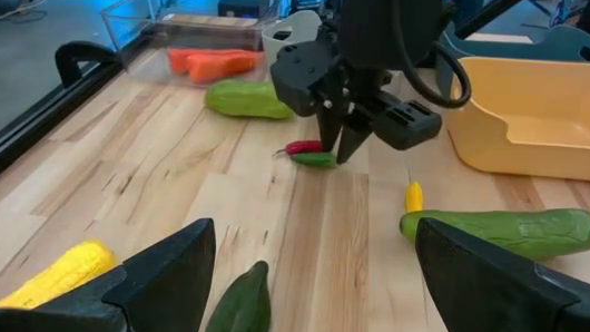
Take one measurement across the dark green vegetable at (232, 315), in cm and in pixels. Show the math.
Real size ≈ 4.1 cm
Edge pixels: (212, 312), (268, 323)
Size in the image = √((268 − 212)² + (323 − 312)²) = 57 px
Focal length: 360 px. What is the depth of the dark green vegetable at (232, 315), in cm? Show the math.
Depth = focal length × real size ÷ size in the image = 360 × 4.1 ÷ 57 = 25.9 cm
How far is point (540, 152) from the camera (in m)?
0.362
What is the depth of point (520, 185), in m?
0.386
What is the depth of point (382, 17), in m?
0.216
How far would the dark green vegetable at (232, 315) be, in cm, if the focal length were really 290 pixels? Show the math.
Depth = focal length × real size ÷ size in the image = 290 × 4.1 ÷ 57 = 20.9 cm
